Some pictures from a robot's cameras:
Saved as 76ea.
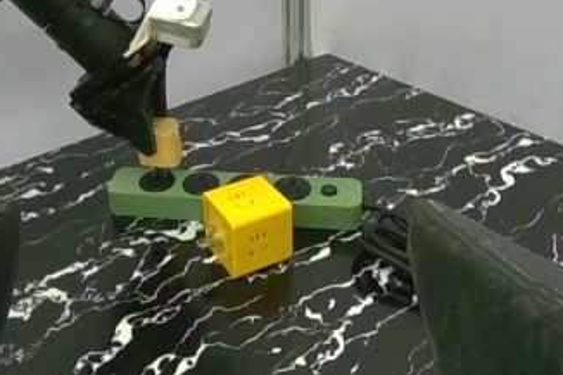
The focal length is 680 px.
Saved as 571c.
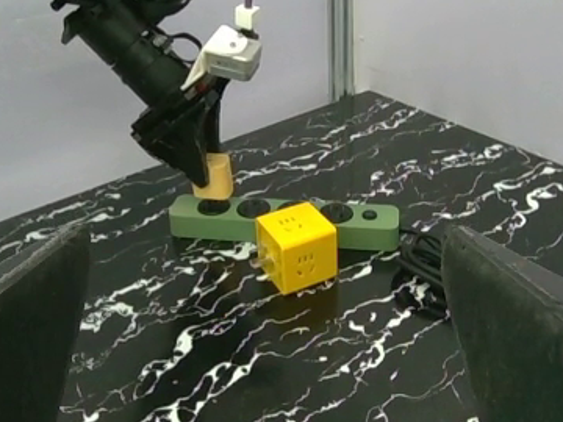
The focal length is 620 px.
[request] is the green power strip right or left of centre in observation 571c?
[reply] right
